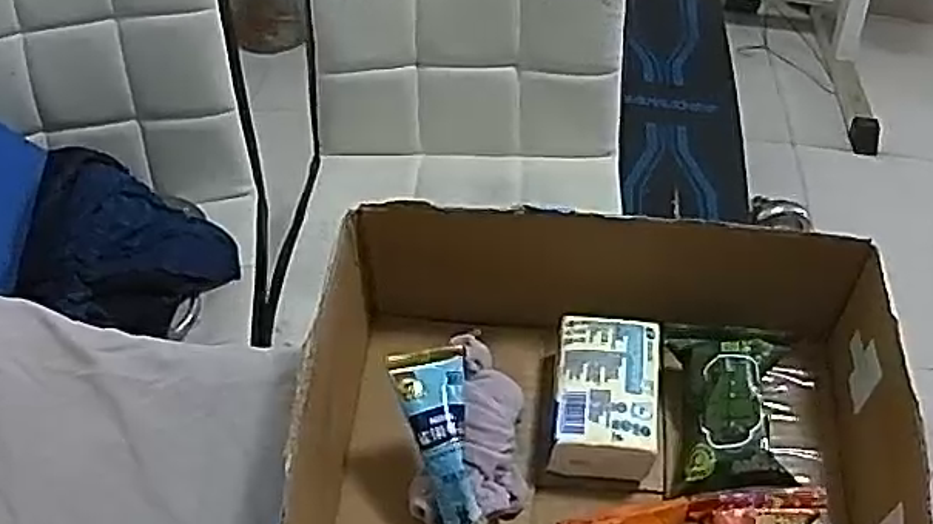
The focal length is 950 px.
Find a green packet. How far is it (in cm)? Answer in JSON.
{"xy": [728, 412], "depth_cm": 52.3}
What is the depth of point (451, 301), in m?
0.611
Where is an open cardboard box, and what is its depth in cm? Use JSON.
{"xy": [324, 429], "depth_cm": 51.4}
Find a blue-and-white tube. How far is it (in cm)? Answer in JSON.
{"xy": [455, 470], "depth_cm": 48.8}
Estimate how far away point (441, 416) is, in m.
0.499
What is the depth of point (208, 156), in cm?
112.3
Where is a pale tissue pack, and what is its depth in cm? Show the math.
Pixel: (597, 393)
Opposite edges: (598, 482), (613, 318)
Size in pixels = √((613 − 598)² + (482 − 318)²) = 165 px
Actual size ≈ 9.8 cm
Distance = focal length × actual size ÷ size in pixels = 950 × 9.8 ÷ 165 = 56.4 cm
